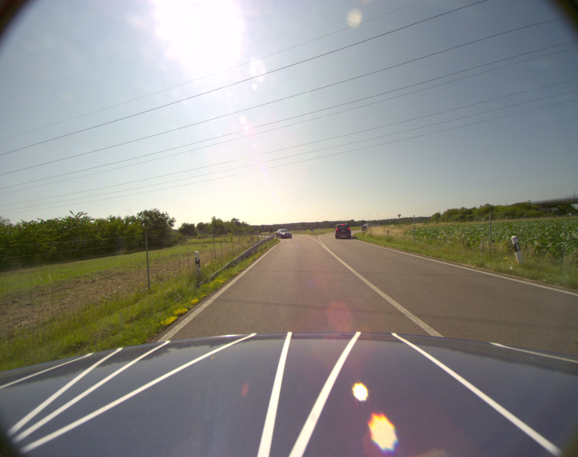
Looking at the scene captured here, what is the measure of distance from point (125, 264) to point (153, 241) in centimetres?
2053

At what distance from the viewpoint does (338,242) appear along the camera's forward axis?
19843mm

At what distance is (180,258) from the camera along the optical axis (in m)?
20.8

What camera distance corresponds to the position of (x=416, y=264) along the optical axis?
27.0ft

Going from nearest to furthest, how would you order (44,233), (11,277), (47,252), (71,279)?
1. (71,279)
2. (11,277)
3. (47,252)
4. (44,233)

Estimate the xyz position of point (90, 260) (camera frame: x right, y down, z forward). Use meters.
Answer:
(-23.90, 3.50, 24.32)

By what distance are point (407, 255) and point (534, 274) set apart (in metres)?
4.95

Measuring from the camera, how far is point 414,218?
1275cm

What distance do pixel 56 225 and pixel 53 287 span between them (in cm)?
2072

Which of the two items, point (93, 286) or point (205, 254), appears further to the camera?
point (205, 254)

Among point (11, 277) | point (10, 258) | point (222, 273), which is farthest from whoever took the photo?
point (10, 258)

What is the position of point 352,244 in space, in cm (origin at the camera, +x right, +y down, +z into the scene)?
(526, 118, 1712)

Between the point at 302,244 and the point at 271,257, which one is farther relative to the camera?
the point at 302,244

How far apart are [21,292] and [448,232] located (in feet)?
97.0

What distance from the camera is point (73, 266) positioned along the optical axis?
783 inches

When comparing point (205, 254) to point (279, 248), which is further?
point (205, 254)

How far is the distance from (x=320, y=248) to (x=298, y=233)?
23.7 m

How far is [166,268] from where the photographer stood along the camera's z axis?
15742 millimetres

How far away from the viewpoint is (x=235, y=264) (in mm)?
8945

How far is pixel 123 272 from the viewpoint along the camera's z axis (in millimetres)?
15519

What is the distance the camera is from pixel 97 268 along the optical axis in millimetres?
17924

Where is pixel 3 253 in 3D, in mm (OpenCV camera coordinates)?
(-28130, 2194, 19901)

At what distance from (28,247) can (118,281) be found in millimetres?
19884
